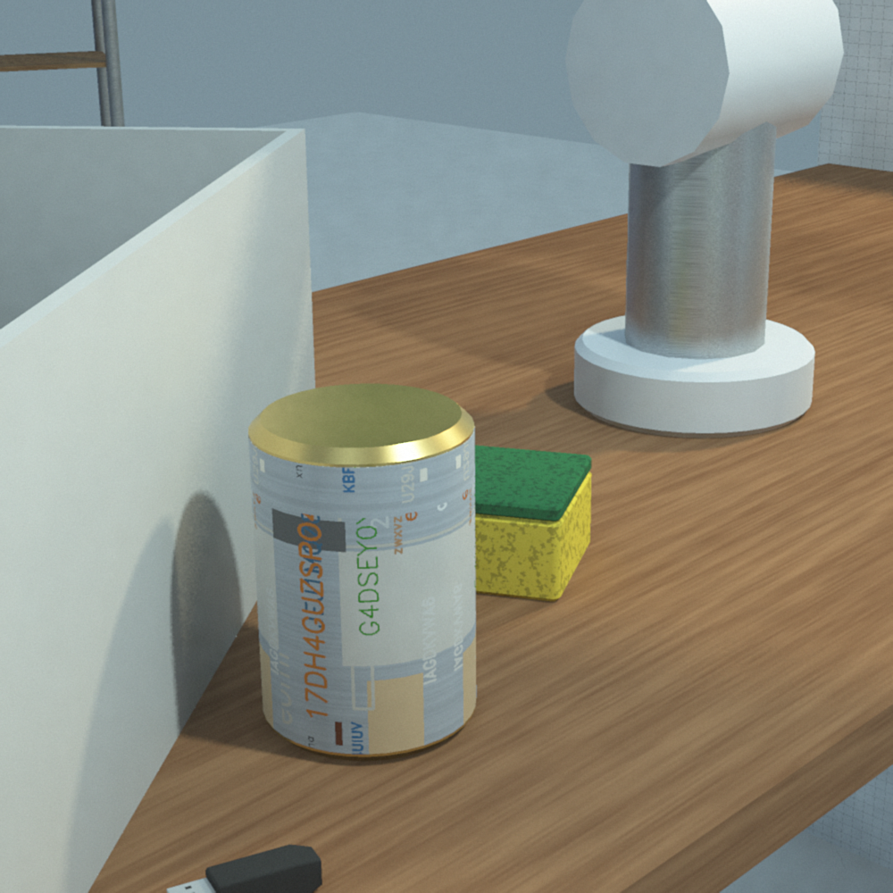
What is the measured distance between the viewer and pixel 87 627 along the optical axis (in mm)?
473

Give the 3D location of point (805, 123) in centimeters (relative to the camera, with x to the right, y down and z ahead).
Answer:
(18.8, -16.9, 86.7)

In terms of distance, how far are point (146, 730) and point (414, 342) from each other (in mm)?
518

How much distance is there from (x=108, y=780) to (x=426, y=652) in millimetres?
108

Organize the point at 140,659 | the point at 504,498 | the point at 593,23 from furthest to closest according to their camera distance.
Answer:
1. the point at 593,23
2. the point at 504,498
3. the point at 140,659

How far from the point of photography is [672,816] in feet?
1.690

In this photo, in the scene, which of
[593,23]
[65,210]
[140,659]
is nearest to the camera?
[140,659]

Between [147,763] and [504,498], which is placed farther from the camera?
[504,498]

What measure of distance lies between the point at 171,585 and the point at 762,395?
39.1 cm

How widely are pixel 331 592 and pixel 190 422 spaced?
86mm

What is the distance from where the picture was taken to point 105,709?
0.491 m

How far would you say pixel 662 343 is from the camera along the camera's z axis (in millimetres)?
860

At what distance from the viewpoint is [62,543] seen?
0.450 m

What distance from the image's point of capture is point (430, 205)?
16.575 ft

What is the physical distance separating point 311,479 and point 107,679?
0.281ft

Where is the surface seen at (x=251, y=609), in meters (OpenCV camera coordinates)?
(-0.078, 0.065, 0.660)

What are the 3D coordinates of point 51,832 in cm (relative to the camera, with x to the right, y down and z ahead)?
(-10.7, 10.5, 45.0)

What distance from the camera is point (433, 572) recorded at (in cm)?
53.0

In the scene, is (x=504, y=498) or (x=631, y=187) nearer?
(x=504, y=498)

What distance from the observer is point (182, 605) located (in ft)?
1.854

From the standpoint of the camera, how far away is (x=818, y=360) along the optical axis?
973mm

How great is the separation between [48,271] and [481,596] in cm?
25.5

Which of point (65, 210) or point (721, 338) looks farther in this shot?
point (721, 338)
